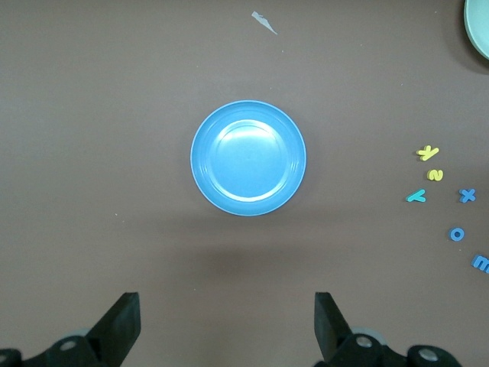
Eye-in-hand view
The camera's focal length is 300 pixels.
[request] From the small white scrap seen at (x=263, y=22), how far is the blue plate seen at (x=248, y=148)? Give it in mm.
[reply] My estimate is 216 millimetres.
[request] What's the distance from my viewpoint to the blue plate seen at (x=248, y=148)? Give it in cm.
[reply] Around 52.0 centimetres.
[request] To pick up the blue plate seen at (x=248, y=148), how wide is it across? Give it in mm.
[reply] Around 197 millimetres across.
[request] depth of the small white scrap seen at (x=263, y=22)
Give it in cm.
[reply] It's roughly 50.2 centimetres from the lens.
